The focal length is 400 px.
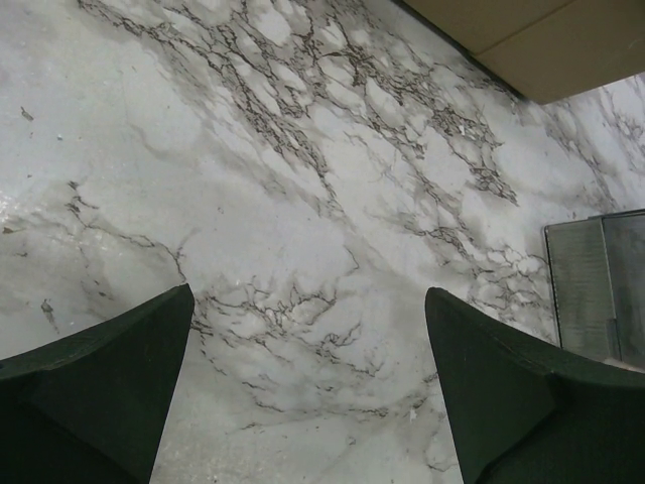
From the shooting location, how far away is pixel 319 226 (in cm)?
23.9

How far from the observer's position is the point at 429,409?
27.3cm

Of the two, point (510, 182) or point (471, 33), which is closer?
point (471, 33)

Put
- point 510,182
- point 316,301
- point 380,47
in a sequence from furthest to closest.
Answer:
point 510,182
point 380,47
point 316,301

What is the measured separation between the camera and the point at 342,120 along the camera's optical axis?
25.6cm

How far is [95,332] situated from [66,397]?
0.024m

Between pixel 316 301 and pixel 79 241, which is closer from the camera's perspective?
pixel 79 241

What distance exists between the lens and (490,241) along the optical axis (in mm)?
329

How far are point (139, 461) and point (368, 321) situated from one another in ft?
0.542

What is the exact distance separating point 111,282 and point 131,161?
5.7 cm

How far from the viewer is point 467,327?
4.18 inches

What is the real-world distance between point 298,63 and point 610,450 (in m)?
0.240

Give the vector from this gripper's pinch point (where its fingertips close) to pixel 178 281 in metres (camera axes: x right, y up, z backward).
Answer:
(-0.065, 0.002, -0.042)

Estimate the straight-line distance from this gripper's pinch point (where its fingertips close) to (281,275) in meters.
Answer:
0.075

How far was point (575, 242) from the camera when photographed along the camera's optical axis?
13.78 inches

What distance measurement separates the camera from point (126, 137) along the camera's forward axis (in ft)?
0.607

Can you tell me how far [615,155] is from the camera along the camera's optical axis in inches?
19.02

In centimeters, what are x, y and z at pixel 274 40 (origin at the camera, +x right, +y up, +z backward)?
(-3.1, 12.3, -23.4)

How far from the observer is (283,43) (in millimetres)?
237

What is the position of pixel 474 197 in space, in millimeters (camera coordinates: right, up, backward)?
(121, 41, -323)

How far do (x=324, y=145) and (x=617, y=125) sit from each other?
0.457 m

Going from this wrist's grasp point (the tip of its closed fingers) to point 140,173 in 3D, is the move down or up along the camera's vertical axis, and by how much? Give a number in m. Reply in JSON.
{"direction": "up", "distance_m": 0.053}

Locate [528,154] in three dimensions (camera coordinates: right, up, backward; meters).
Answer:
(0.193, 0.088, -0.374)

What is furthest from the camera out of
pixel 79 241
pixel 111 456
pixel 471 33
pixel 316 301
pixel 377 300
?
pixel 471 33

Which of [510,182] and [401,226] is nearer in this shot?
[401,226]

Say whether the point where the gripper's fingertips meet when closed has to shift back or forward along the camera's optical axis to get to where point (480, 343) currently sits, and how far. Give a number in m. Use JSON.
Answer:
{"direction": "back", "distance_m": 0.051}

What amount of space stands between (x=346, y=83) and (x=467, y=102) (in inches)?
4.98
